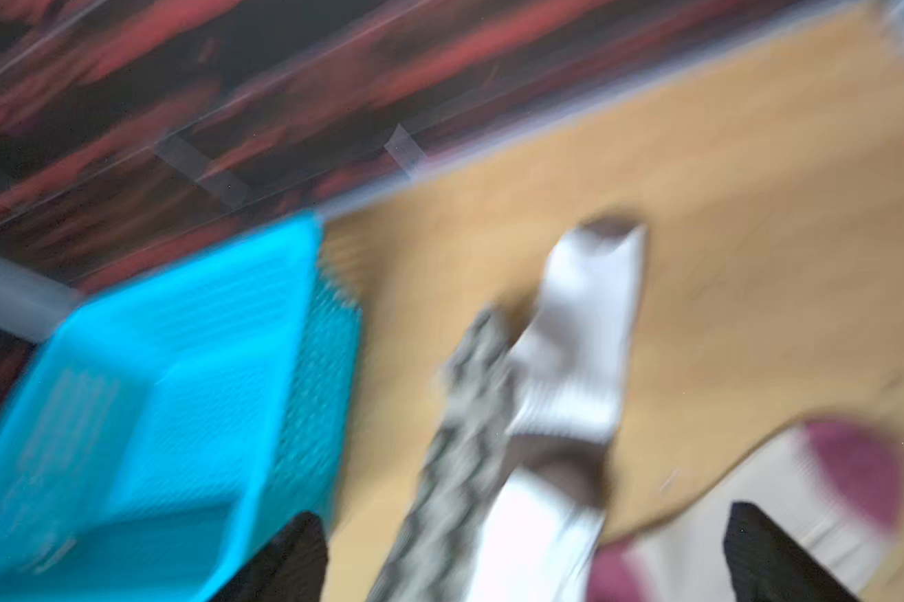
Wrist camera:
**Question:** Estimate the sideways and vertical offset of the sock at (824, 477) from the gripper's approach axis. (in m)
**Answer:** 0.163m right, 0.109m down

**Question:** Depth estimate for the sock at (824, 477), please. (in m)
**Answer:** approximately 0.241m

